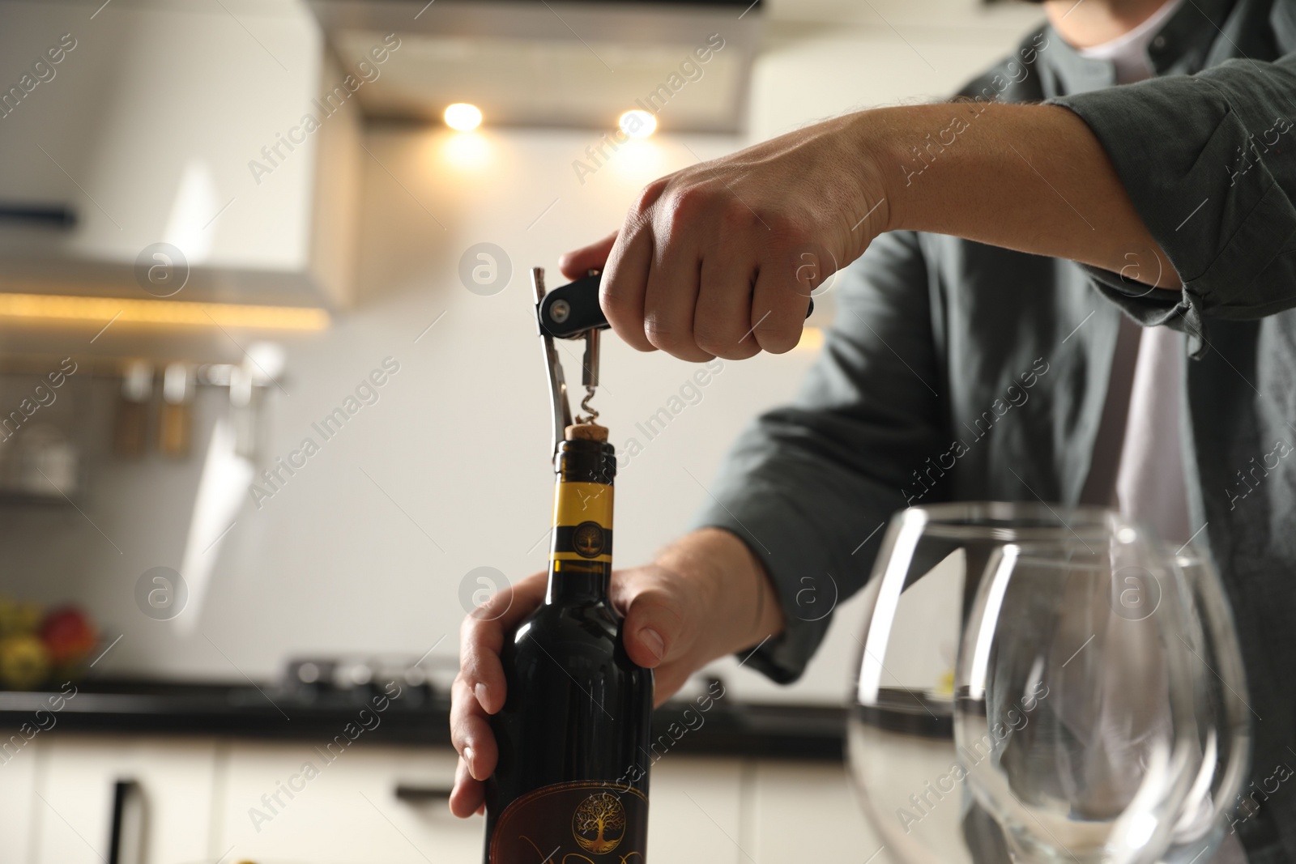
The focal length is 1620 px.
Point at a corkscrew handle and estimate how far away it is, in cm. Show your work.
Pixel: (580, 308)
Endpoints: (535, 311), (813, 300)
Size in the image = √((813 - 535)² + (311 - 300)²) = 278 px
True size ≈ 12.4 cm
Depth = focal length · true size / size in the image = 1620 · 12.4 / 278 = 72.3 cm
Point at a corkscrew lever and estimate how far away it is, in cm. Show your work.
Pixel: (573, 324)
Endpoints: (555, 451), (576, 280)
Size in the image = √((576 - 555)² + (451 - 280)²) = 172 px
True size ≈ 7.7 cm
Depth = focal length · true size / size in the image = 1620 · 7.7 / 172 = 72.5 cm
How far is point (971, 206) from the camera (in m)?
0.717
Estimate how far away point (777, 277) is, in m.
0.651
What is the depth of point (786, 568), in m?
1.027
